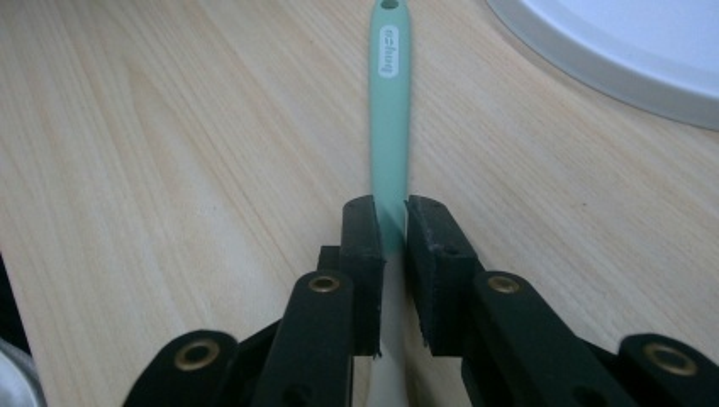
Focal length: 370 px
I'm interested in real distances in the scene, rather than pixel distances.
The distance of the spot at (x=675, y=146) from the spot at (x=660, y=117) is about 1.1 cm.
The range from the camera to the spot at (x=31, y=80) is 15.1 cm.
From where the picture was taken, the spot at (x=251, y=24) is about 15.2 cm away.
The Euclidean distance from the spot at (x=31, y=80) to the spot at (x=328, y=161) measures 13.2 cm.
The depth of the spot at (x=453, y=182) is 12.0 cm.
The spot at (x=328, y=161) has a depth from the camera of 12.7 cm.
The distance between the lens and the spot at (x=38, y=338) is 11.4 cm.
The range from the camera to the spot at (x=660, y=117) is 12.1 cm.
